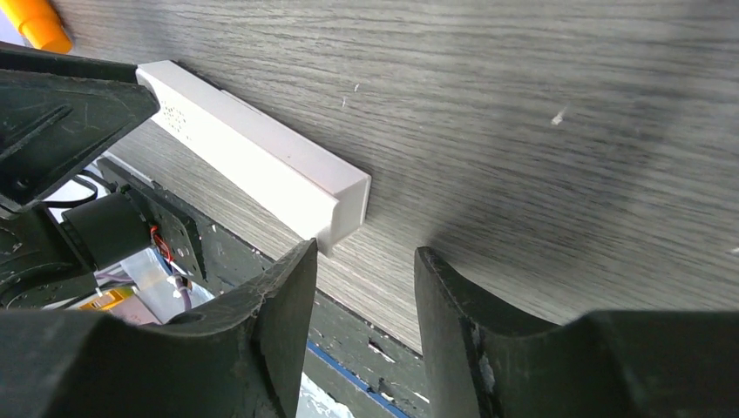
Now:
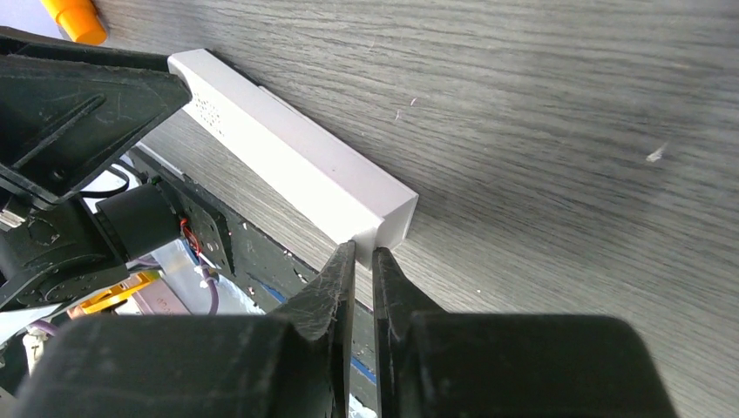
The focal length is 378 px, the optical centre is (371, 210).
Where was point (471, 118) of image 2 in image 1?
[406, 99]
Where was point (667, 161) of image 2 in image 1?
[567, 123]
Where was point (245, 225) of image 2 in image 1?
[214, 228]
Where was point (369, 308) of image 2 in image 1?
[334, 299]
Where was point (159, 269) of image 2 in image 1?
[133, 285]
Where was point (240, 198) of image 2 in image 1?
[208, 199]
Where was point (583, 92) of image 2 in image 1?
[495, 66]
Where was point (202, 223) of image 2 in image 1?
[172, 229]
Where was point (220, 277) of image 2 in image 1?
[193, 285]
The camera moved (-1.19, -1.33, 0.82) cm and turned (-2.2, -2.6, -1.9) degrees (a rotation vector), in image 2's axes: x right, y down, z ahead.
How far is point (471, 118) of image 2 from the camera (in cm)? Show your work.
In image 1: (406, 99)
Lens distortion: small
Corrected for the turn = (406, 99) rotated by (2.2, 2.6, 1.9) degrees = (428, 84)
Shift in x = 428 − 471 = -43 px
Pixels from centre = 428 − 371 = 57 px
Depth = (focal length × move right − pixels from centre × move ahead) / shift = (378 × (-1.19) − 57 × 0.82) / (-43) = (-449.82 − 46.74) / (-43) = -496.56 / (-43) = 11.5 cm
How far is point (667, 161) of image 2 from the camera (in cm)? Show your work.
In image 1: (567, 123)
Lens distortion: small
Corrected for the turn = (567, 123) rotated by (2.2, 2.6, 1.9) degrees = (594, 112)
Shift in x = 594 − 667 = -73 px
Pixels from centre = 594 − 371 = 223 px
Depth = (focal length × move right − pixels from centre × move ahead) / shift = (378 × (-1.19) − 223 × 0.82) / (-73) = (-449.82 − 182.86) / (-73) = -632.68 / (-73) = 8.7 cm
